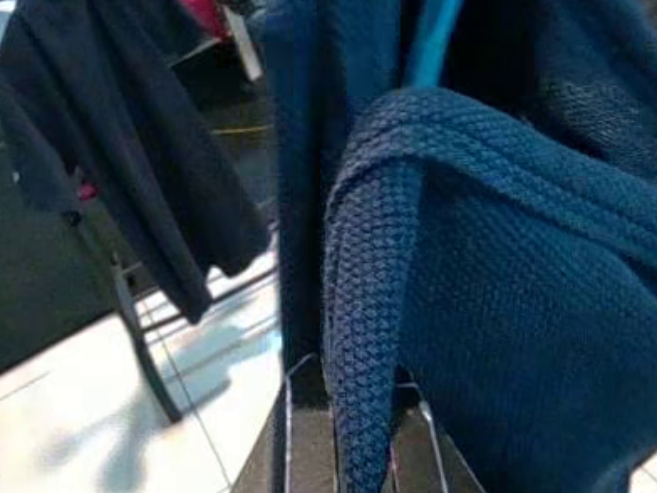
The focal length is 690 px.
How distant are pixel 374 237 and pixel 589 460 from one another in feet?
0.251

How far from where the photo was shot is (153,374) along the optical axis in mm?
1215

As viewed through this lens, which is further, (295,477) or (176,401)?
(176,401)

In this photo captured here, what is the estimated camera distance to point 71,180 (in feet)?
3.288

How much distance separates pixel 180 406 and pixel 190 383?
0.055 m

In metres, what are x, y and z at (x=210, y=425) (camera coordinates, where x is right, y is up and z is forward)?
(-0.216, -0.326, 1.219)

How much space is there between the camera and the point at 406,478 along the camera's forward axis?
2.94 inches

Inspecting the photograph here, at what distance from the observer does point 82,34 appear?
99.8cm

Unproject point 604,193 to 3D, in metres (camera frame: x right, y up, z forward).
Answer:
(0.040, 0.008, 0.102)

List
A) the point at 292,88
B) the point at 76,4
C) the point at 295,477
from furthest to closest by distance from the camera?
the point at 76,4, the point at 292,88, the point at 295,477

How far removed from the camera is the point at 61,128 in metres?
0.989

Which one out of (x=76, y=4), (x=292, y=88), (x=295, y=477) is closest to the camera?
(x=295, y=477)

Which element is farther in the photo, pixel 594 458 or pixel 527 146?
pixel 594 458

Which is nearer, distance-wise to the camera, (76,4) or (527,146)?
(527,146)

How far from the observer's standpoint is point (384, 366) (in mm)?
80

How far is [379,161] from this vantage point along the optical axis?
84 mm

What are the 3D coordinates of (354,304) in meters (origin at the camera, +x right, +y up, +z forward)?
(0.003, -0.007, 0.081)

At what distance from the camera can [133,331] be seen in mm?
1240

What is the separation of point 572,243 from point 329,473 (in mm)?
56

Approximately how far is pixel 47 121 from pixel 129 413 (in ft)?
1.923

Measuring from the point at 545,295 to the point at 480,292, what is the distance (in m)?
0.014

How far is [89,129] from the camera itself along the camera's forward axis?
1.018m
